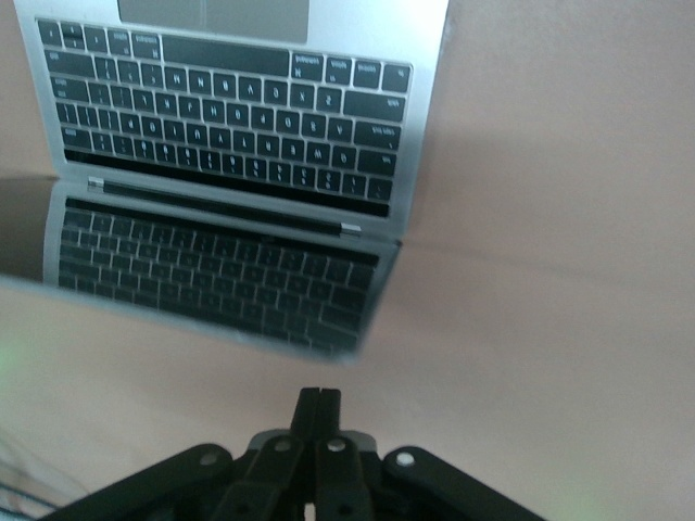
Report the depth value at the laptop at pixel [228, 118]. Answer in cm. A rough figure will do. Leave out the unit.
30
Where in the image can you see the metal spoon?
No metal spoon in view.
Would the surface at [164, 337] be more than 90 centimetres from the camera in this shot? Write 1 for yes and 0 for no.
0
